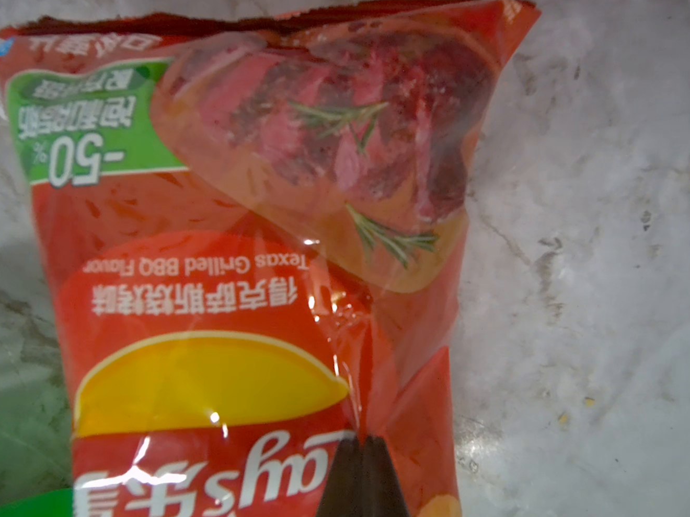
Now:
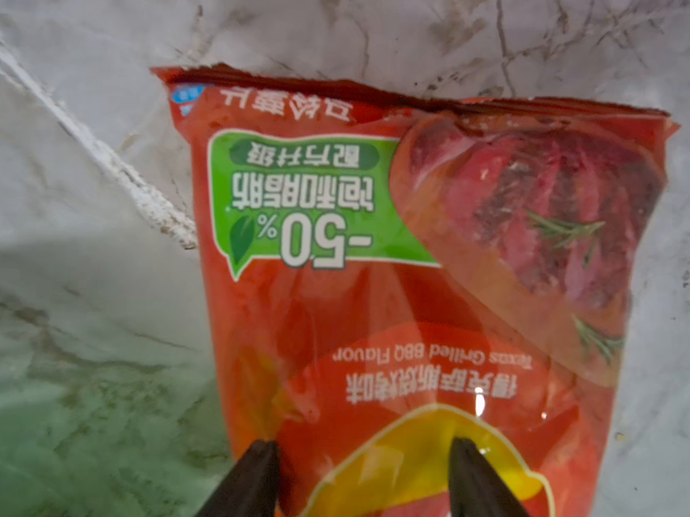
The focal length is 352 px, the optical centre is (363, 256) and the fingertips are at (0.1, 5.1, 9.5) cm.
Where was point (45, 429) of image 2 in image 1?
[40, 406]
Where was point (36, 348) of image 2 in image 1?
[25, 335]
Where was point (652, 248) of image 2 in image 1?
[599, 190]
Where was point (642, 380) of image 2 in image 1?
[608, 338]
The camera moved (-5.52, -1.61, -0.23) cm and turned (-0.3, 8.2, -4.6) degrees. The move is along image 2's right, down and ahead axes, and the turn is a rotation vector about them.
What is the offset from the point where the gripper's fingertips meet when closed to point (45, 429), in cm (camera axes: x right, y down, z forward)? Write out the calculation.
Match in image 1: (40, 406)
Lens distortion: small
Without the rotation = (40, 406) rotated by (0.3, -8.2, 4.6) degrees = (-80, 396)
Shift in x = -80 - 45 = -125 px
Pixels from centre = -80 - 363 = -443 px
Depth = (focal length * move right - pixels from centre * move ahead) / shift = (352 * (-5.52) - (-443) * (-0.23)) / (-125) = (-1943.04 - 101.89) / (-125) = -2044.93 / (-125) = 16.4 cm
Right of the camera ≈ -14.9 cm
Down from the camera ≈ 7.5 cm
From the fingertips = (right, down, depth) - fingertips = (-14.9, 7.5, 16.4) - (0.1, 5.1, 9.5) = (-15.0, 2.4, 6.9) cm
If I closed now, would that point be between the fingertips? no
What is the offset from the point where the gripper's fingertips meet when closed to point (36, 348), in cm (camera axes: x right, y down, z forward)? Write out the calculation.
Match in image 1: (25, 335)
Lens distortion: small
Without the rotation = (25, 335) rotated by (0.3, -8.2, 4.6) degrees = (-94, 312)
Shift in x = -94 - 36 = -130 px
Pixels from centre = -94 - 363 = -457 px
Depth = (focal length * move right - pixels from centre * move ahead) / shift = (352 * (-5.52) - (-457) * (-0.23)) / (-130) = (-1943.04 - 105.11) / (-130) = -2048.15 / (-130) = 15.8 cm
Right of the camera ≈ -14.7 cm
Down from the camera ≈ 3.8 cm
From the fingertips = (right, down, depth) - fingertips = (-14.7, 3.8, 15.8) - (0.1, 5.1, 9.5) = (-14.8, -1.3, 6.3) cm
If I closed now, would that point be between the fingertips? no
